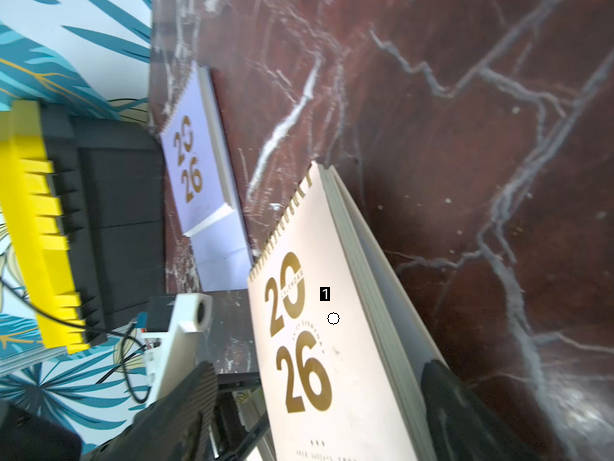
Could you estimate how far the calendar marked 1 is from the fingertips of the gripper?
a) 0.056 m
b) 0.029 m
b

